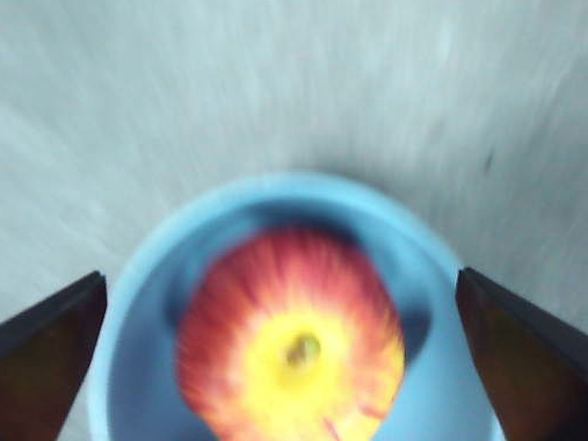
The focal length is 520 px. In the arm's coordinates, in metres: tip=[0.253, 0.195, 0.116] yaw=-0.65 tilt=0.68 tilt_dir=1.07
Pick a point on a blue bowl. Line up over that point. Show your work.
Blue bowl: at (441, 405)
Where the gripper would land: (295, 292)
Gap right in the picture ≈ 0.045 m
Gap up in the picture ≈ -0.033 m
Picture right, in the arm's axes = (cos(yaw), sin(yaw)) = (cos(-0.65), sin(-0.65)) = (0.796, -0.605)
Picture up, in the arm's axes = (-sin(yaw), cos(yaw)) = (0.605, 0.796)
Move = gap right × picture right + gap up × picture up = 0.045 × (0.796, -0.605) + (-0.033) × (0.605, 0.796) = (0.016, -0.053) m
Target = tip + move = (0.253, 0.195) + (0.016, -0.053) = (0.269, 0.142) m
Distance to move = √(0.016² + (-0.053)²) = 0.055 m
Already lined up (within 0.02 m)? 0.055 ≥ 0.02, so no
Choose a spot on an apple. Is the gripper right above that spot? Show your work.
Apple: at (291, 341)
Where the gripper would land: (295, 292)
Gap right in the picture ≈ -0.001 m
Gap up in the picture ≈ -0.013 m
Picture right, in the arm's axes = (cos(yaw), sin(yaw)) = (cos(-0.65), sin(-0.65)) = (0.796, -0.605)
Picture up, in the arm's axes = (-sin(yaw), cos(yaw)) = (0.605, 0.796)
Move = gap right × picture right + gap up × picture up = -0.001 × (0.796, -0.605) + (-0.013) × (0.605, 0.796) = (-0.009, -0.010) m
Target = tip + move = (0.253, 0.195) + (-0.009, -0.010) = (0.244, 0.185) m
Distance to move = √((-0.009)² + (-0.010)²) = 0.013 m
Lined up (within 0.02 m)? 0.013 < 0.02, so yes
